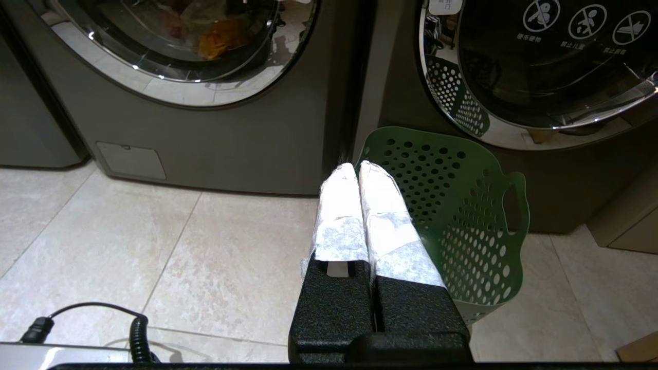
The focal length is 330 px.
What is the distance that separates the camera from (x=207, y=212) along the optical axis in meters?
0.887

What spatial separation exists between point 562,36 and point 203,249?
0.841 meters

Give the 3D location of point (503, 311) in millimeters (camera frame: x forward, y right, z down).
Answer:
(766, 400, 291)

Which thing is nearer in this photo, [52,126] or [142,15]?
[142,15]

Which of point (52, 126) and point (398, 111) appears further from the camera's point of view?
point (52, 126)

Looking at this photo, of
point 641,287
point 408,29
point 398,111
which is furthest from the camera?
point 641,287

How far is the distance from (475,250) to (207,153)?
64.7cm

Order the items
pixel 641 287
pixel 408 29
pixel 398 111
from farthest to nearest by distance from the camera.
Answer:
pixel 641 287 > pixel 398 111 > pixel 408 29

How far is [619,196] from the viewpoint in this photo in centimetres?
85.9

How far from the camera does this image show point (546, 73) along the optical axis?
1.951 ft

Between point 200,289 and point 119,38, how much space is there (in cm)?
53.7

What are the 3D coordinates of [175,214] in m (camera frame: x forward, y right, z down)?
(0.877, -0.407, 0.074)

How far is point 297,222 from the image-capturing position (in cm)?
88.9

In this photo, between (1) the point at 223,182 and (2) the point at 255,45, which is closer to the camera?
(2) the point at 255,45

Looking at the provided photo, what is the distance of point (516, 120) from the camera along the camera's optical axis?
25.65 inches

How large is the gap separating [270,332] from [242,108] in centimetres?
47.9

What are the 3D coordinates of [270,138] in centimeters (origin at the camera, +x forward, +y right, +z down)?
(78.5, -14.1, -11.1)

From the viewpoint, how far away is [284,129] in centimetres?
76.7

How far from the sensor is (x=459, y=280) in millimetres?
695

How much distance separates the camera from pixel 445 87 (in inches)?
24.60

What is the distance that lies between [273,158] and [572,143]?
0.650 m

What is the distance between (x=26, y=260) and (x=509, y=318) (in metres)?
1.108

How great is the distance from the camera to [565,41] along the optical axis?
0.552 meters
